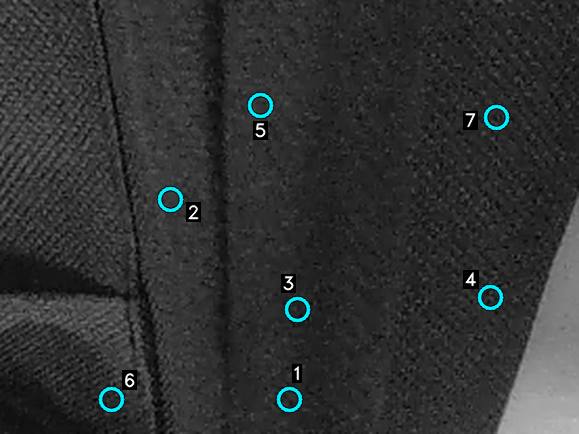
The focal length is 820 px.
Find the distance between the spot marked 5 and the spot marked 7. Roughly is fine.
Roughly 0.04 m.
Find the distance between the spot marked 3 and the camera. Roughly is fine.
Roughly 0.08 m.
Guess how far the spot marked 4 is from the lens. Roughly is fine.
Roughly 0.11 m.
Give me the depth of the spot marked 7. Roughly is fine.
Roughly 0.10 m.
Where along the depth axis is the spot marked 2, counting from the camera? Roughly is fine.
Roughly 0.09 m.
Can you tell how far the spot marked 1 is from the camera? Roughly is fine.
Roughly 0.08 m.
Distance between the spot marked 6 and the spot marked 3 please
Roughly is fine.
Roughly 0.06 m.
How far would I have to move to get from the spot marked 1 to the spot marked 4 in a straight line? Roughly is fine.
Roughly 0.04 m.
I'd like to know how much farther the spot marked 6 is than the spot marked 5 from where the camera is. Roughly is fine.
Roughly 0.04 m.
